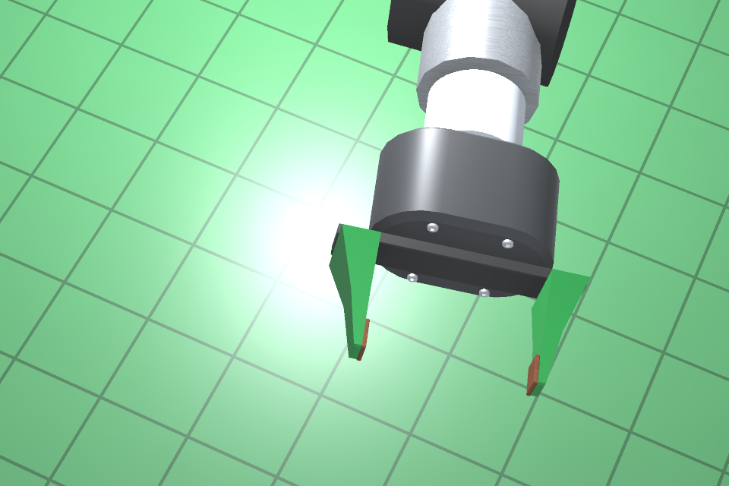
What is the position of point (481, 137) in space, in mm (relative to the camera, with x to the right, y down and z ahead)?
(53, -48, 756)

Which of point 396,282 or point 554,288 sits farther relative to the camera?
point 396,282

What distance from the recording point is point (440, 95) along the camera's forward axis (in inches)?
30.91

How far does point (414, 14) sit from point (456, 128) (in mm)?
83

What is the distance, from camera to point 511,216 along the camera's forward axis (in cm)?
73.5

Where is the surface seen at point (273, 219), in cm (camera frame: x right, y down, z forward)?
(-5.0, -1.3, 91.3)

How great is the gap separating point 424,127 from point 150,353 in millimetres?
207

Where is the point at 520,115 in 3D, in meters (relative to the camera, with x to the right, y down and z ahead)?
(0.073, -0.060, 0.786)

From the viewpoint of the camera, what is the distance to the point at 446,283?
2.517 ft

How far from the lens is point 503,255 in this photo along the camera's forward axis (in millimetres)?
743

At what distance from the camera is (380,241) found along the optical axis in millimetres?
737

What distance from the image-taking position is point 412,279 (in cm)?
76.7

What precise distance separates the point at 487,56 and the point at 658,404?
8.31 inches

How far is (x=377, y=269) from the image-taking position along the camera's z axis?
2.948 feet

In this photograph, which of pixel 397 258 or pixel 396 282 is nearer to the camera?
pixel 397 258

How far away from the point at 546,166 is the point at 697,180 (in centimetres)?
20.2

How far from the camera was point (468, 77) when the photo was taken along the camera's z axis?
0.782 metres

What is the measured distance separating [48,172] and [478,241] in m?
0.295

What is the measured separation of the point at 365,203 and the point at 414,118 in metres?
0.065

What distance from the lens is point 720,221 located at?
36.27 inches
